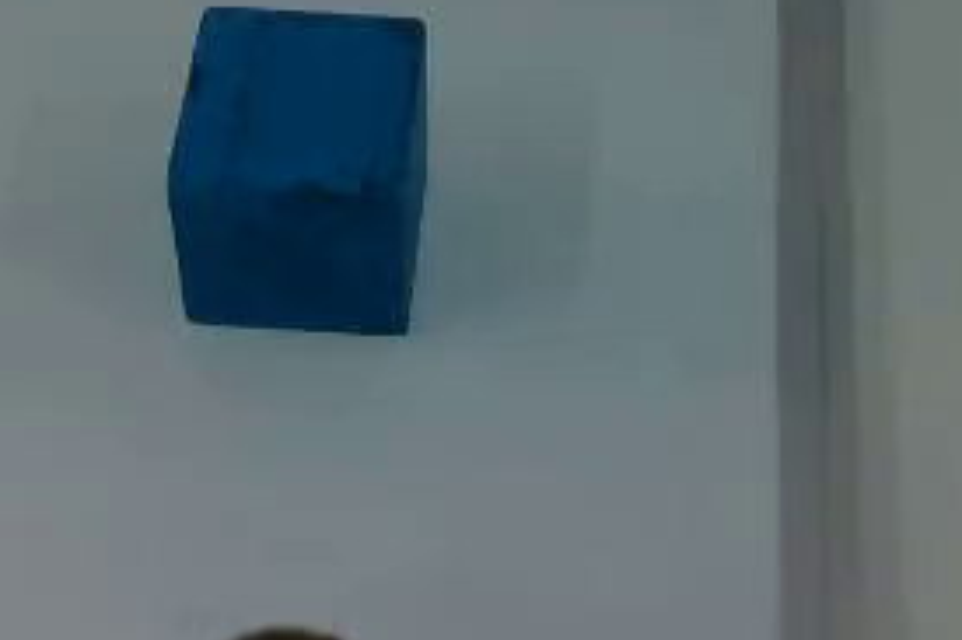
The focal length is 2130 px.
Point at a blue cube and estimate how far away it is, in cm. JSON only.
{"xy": [299, 148], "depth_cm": 42.3}
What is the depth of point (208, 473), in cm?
43.6
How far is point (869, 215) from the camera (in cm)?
47.8
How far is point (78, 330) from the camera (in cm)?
46.1
